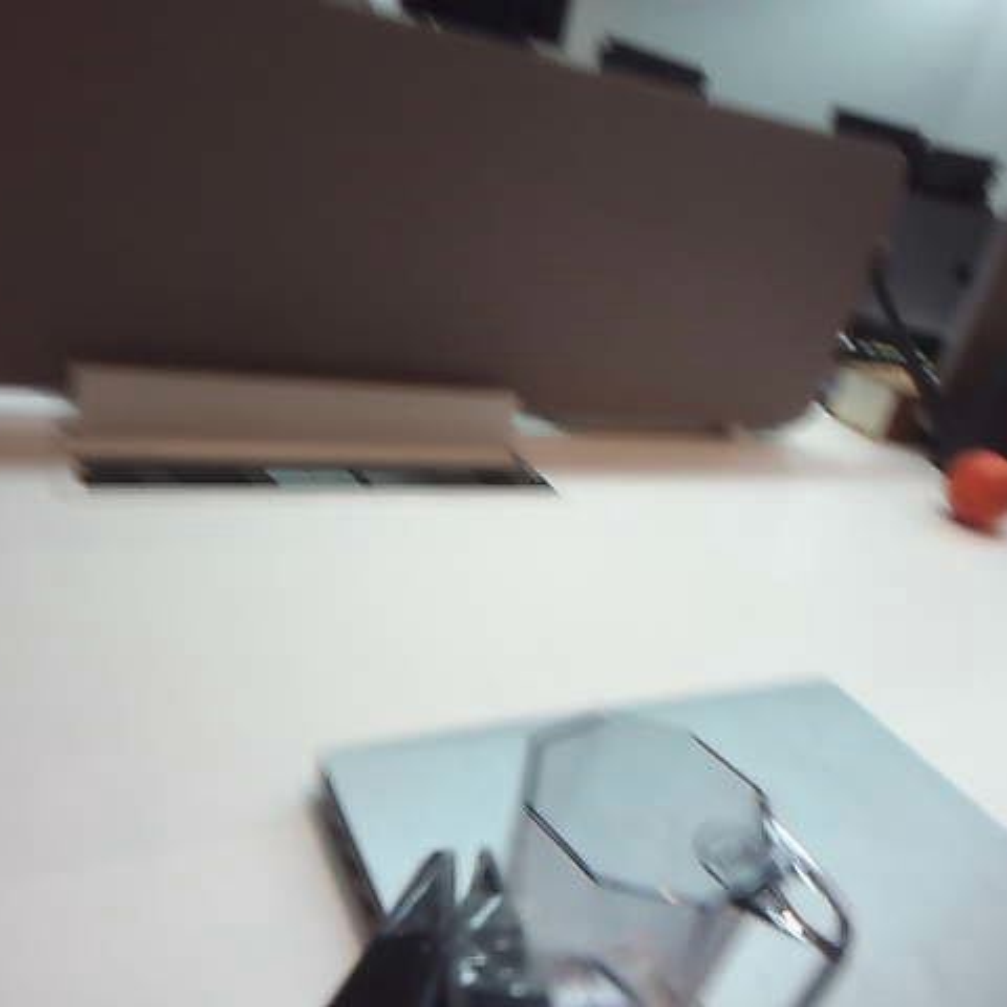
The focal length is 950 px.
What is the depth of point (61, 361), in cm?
73.3
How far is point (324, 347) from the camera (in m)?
0.81
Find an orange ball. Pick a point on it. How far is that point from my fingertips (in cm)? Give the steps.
Where the fingertips would meet: at (461, 887), depth ≈ 9.5 cm
Orange ball: at (984, 485), depth ≈ 100.5 cm
Ahead = object depth - fingertip depth = 100.5 - 9.5 = 91.0 cm
Right of the fingertips ≈ 46.1 cm
Down from the fingertips ≈ -5.9 cm
Total distance = √(ahead² + right² + down²) = √(91.0² + 46.1² + (-5.9)²) = 102.2 cm
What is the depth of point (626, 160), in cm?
84.2
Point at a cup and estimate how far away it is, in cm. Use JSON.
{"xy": [634, 842], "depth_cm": 28.1}
